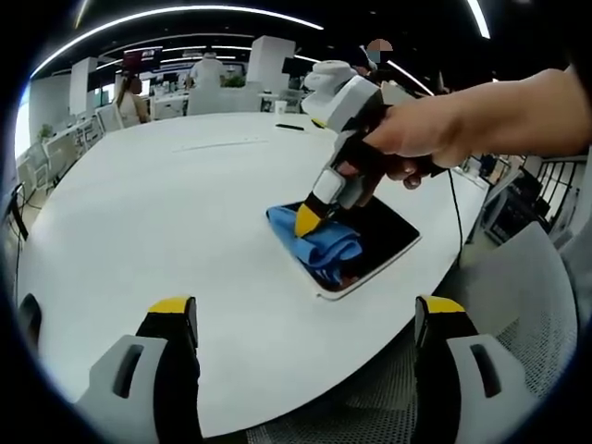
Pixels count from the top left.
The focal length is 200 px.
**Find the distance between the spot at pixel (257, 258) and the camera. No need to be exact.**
approx. 9 in

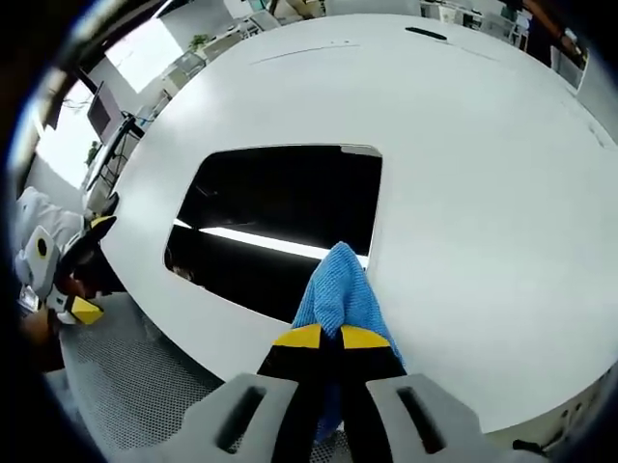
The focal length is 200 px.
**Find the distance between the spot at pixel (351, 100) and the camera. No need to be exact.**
approx. 8 in

